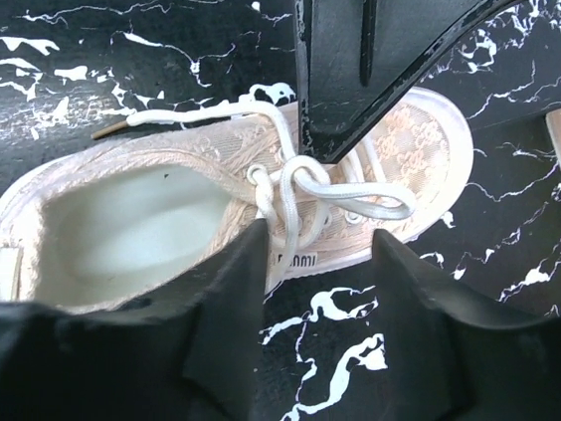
- the shoe forward offset from the gripper tips along the gripper's pointing direction (millimeters): 11
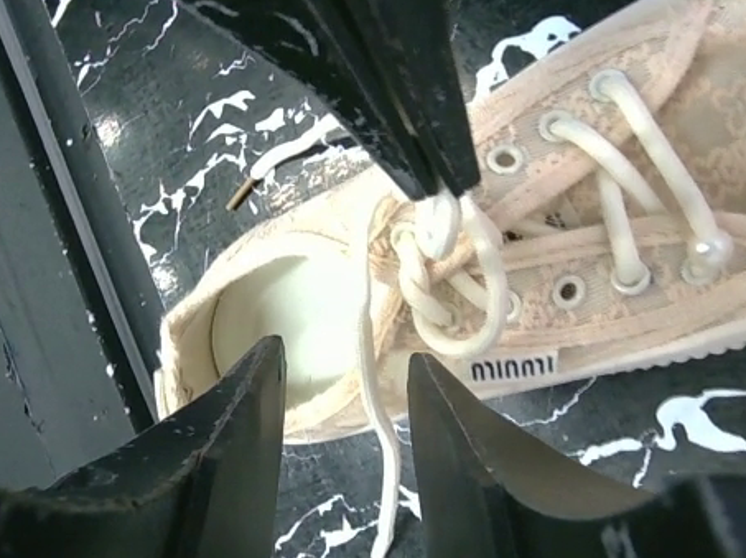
- the shoe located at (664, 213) forward offset from the gripper tips along the gripper's pointing direction (millimeters): 29
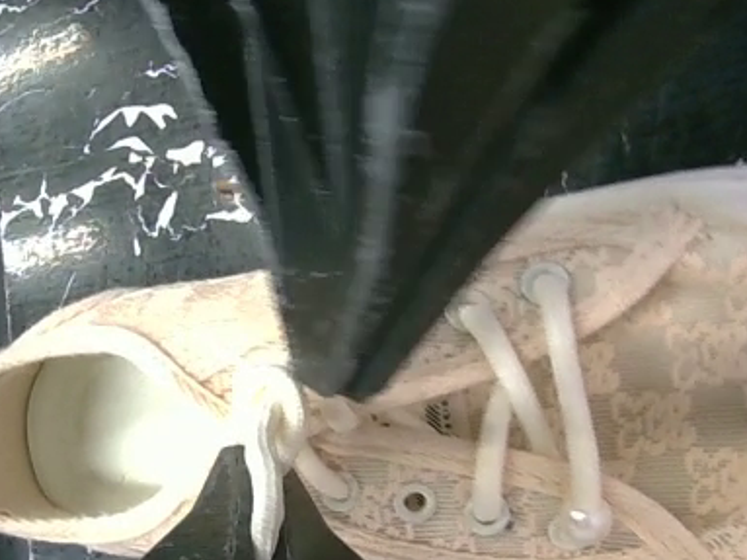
- the shoe forward offset from the gripper tips along the gripper's pointing direction (millimeters): 15
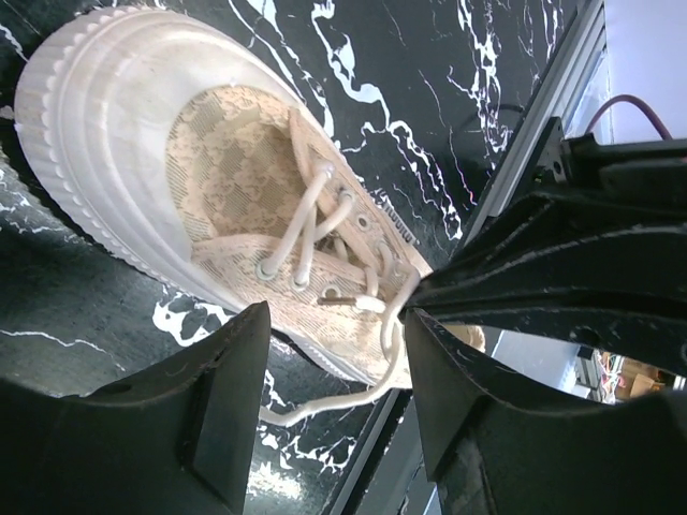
- the shoe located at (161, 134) forward offset from the gripper tips along the gripper's pointing direction (millimeters): 30
